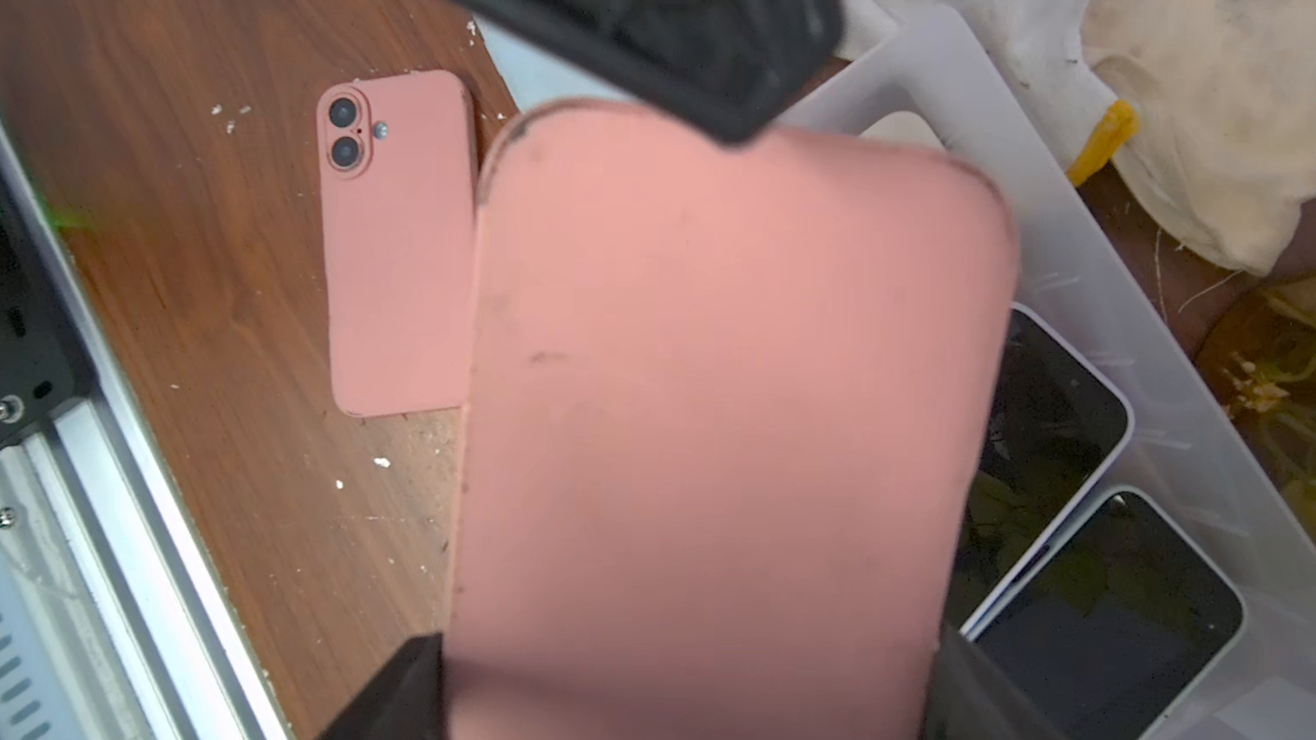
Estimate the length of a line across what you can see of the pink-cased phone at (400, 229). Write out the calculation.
Actual span ≈ 15.5 cm
Edge pixels: (390, 78), (412, 410)
Span in the image = √((412 - 390)² + (410 - 78)²) = 333 px
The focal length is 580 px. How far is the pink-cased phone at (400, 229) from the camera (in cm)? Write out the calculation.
Distance from the camera = focal length × actual span / span in the image = 580 × 15.5 / 333 = 27.0 cm
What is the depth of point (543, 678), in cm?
9.0
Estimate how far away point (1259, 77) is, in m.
0.257
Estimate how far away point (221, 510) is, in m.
0.282
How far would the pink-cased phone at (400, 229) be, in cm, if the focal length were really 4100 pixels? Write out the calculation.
Distance from the camera = focal length × actual span / span in the image = 4100 × 15.5 / 333 = 190.8 cm
